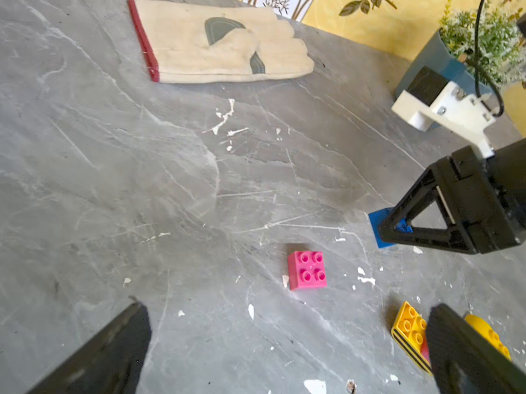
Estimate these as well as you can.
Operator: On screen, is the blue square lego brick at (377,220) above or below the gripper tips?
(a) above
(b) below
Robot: a
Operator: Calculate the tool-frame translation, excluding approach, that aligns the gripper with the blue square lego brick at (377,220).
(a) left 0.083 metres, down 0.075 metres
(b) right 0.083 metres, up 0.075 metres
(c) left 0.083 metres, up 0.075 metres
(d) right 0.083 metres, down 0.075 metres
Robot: d
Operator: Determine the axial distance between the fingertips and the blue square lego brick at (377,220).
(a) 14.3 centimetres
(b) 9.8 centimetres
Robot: a
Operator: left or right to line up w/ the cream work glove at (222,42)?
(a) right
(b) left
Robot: b
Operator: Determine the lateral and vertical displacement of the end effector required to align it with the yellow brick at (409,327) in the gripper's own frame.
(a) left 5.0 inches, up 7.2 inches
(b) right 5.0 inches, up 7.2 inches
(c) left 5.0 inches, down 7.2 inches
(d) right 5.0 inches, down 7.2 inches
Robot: d
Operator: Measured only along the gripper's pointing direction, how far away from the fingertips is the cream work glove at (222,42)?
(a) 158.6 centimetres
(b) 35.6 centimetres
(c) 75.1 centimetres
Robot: b
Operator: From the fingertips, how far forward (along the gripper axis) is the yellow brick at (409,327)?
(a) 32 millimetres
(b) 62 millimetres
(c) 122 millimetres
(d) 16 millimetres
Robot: c
